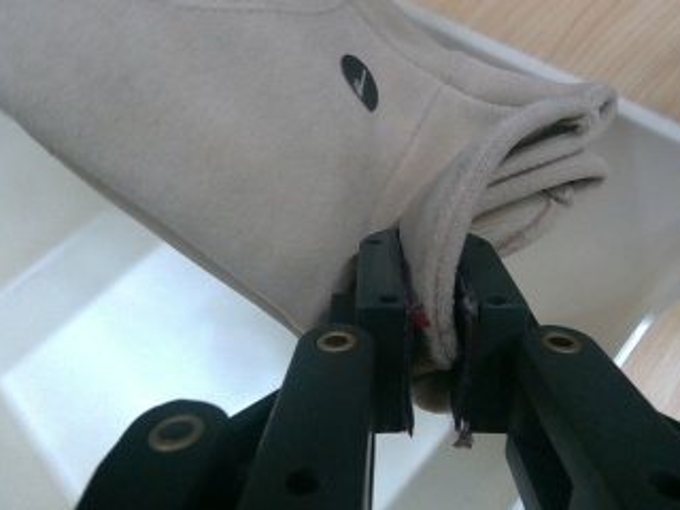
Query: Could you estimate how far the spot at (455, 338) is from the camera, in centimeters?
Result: 8.6 centimeters
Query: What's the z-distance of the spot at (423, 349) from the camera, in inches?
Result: 3.5 inches
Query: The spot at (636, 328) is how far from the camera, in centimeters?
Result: 21.6 centimeters
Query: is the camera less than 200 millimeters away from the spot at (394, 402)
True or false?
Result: true
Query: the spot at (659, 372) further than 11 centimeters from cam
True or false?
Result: true
